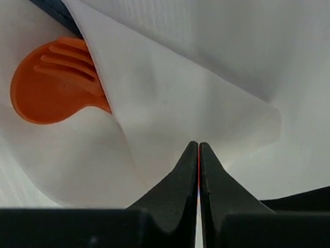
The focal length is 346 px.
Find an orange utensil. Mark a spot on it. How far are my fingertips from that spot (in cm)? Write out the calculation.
Where the fingertips would meet: at (197, 146), depth ≈ 14.9 cm
Orange utensil: at (55, 79), depth ≈ 16.1 cm
Ahead = object depth - fingertip depth = 16.1 - 14.9 = 1.2 cm
Right of the fingertips ≈ -6.6 cm
Down from the fingertips ≈ -3.0 cm
Straight-line distance = sqrt(ahead^2 + right^2 + down^2) = sqrt(1.2^2 + (-6.6)^2 + (-3.0)^2) = 7.3 cm
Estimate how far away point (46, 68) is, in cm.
15.3
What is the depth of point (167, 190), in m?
0.09
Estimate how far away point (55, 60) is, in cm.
15.5
